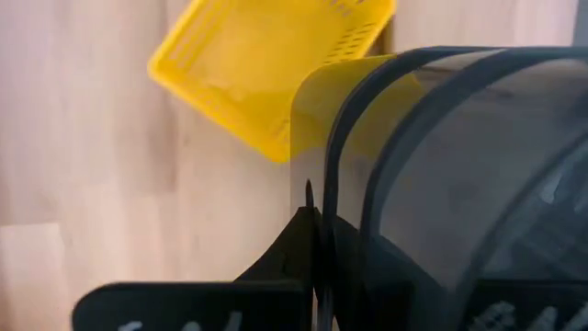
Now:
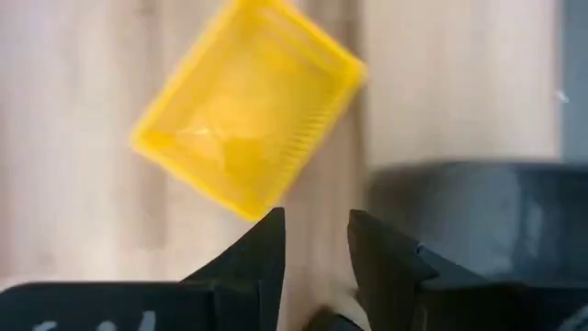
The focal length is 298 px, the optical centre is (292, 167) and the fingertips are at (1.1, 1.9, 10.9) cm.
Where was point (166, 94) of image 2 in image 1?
[179, 25]
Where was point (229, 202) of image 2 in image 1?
[244, 137]
